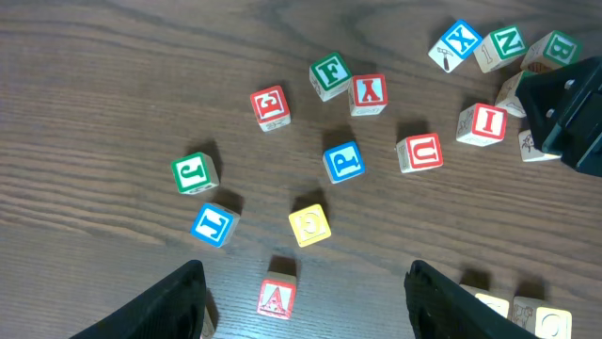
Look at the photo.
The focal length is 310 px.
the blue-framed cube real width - 3 centimetres
